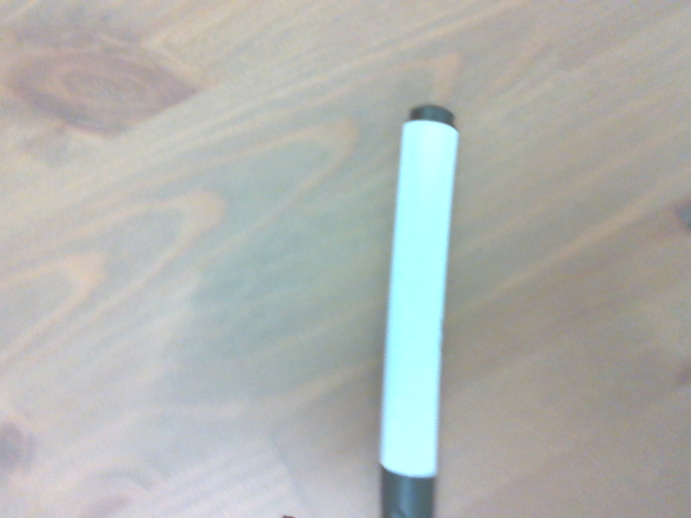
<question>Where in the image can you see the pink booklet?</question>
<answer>I don't see a pink booklet.</answer>
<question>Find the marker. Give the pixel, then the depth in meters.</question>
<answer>(418, 302), 0.18 m</answer>
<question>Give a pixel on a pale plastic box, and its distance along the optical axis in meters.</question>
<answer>This photo doesn't show any pale plastic box.</answer>
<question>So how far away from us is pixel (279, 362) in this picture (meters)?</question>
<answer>roughly 0.19 m</answer>
